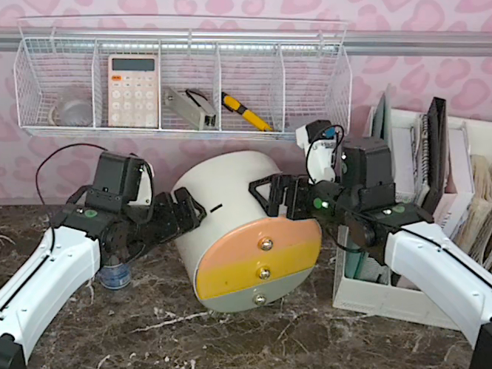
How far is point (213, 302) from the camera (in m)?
0.958
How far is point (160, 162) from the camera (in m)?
1.195
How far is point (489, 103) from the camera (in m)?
1.092
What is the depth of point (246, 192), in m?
0.894
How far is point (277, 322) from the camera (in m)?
1.035
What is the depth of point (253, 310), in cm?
104.2
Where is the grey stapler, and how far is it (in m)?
(188, 103), 1.022 m
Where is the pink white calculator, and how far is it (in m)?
(132, 79), 0.966 m
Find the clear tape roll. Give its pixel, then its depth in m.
(78, 112), 0.998 m
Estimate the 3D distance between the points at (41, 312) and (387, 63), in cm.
81.1
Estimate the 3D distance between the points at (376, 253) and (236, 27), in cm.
50.9
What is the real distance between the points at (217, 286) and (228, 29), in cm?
45.4
